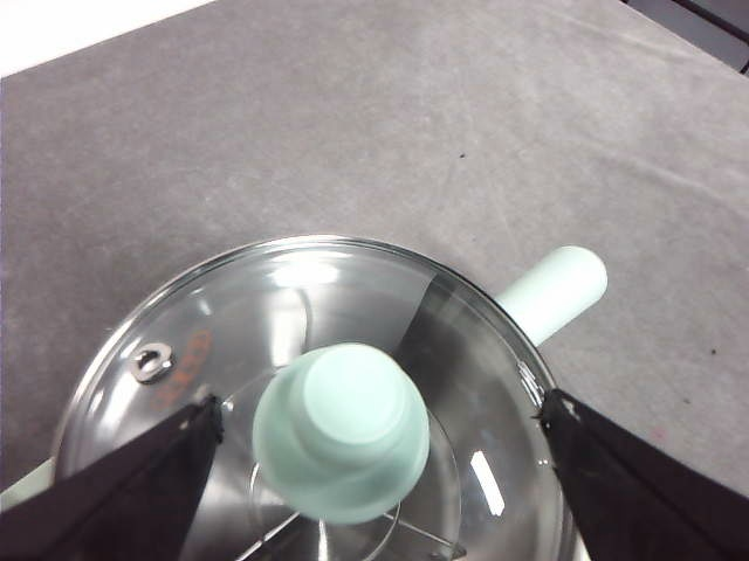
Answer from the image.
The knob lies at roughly 129 millimeters from the camera.
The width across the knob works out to 46 millimeters.
